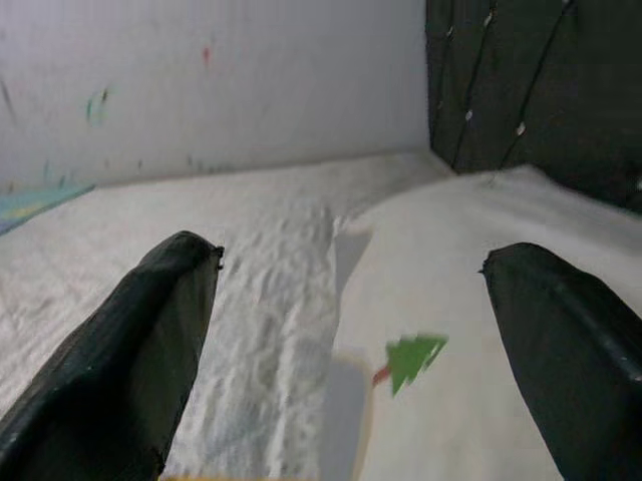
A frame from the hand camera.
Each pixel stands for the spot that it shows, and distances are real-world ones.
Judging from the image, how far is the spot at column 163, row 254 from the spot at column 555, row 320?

Measured point to point, the spot at column 163, row 254 and the spot at column 555, row 320 are 7.5 cm apart.

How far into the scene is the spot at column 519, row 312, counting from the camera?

The photo places the spot at column 519, row 312 at a depth of 8.8 cm.

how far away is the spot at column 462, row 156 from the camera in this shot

Looking through the camera, the spot at column 462, row 156 is about 95.3 cm away.

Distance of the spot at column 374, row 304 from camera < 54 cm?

Yep

